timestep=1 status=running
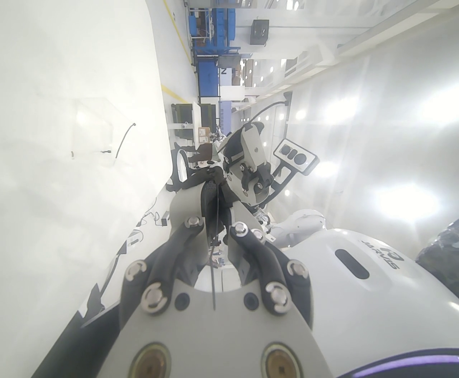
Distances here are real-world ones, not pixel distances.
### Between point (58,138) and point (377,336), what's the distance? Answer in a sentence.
The actual distance between point (58,138) and point (377,336) is close to 0.54 m.

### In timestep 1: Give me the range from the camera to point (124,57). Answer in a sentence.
From the look of it, point (124,57) is 0.39 m from the camera.

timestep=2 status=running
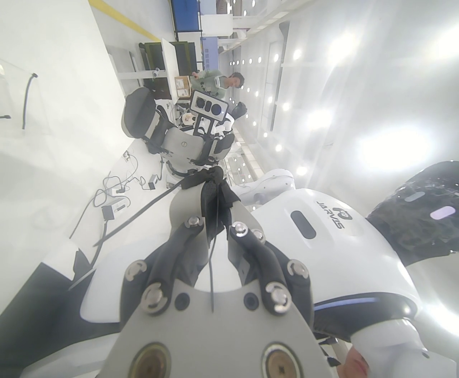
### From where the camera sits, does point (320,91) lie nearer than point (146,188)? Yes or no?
no

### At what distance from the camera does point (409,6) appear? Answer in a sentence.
The depth of point (409,6) is 2.45 m.

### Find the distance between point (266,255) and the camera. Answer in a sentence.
Point (266,255) sits 0.07 m from the camera.

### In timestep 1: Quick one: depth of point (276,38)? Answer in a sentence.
In camera coordinates, point (276,38) has a depth of 4.54 m.

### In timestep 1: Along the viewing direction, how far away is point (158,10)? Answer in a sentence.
Along the camera's viewing axis, point (158,10) is 2.45 m out.

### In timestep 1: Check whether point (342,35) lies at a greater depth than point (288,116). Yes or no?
no

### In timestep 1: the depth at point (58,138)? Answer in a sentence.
The depth of point (58,138) is 0.22 m.

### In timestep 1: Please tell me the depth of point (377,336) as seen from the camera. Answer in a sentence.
From the look of it, point (377,336) is 0.24 m from the camera.

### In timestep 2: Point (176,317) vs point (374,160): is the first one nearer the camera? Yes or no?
yes

